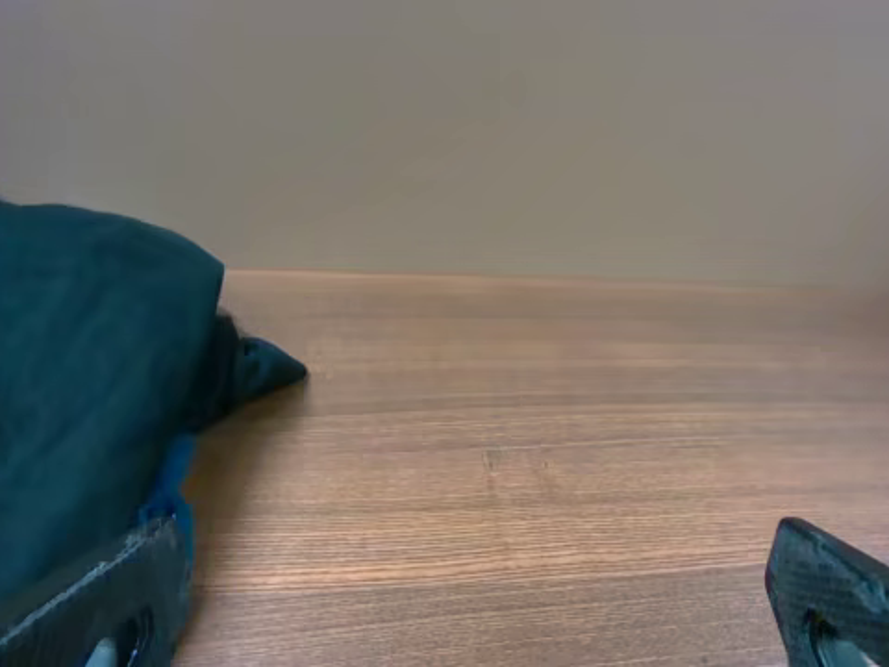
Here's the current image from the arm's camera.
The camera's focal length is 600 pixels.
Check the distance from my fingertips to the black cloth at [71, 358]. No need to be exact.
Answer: About 11 in
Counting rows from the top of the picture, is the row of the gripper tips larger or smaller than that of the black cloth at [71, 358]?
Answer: Larger
